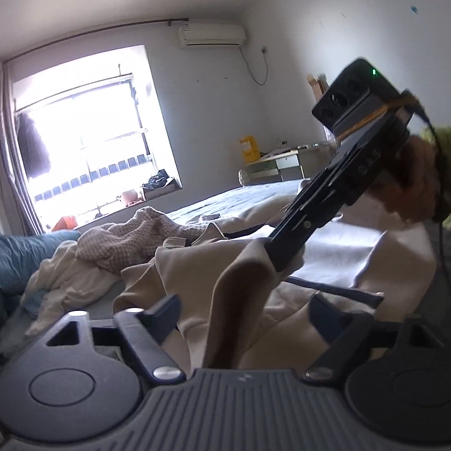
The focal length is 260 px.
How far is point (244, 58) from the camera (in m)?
2.59
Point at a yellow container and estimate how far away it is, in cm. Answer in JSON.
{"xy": [249, 150], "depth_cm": 250.4}
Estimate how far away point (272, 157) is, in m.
2.29
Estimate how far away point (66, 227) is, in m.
1.95
